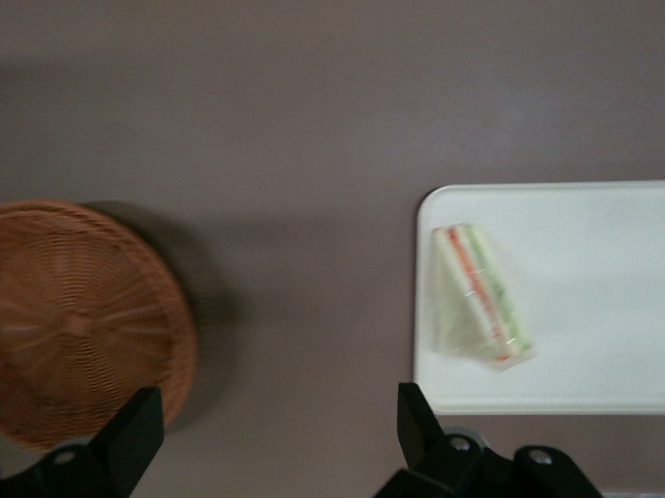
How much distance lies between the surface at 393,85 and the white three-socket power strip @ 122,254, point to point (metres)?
not in this picture
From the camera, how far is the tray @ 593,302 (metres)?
0.447
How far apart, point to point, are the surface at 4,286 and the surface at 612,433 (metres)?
0.732
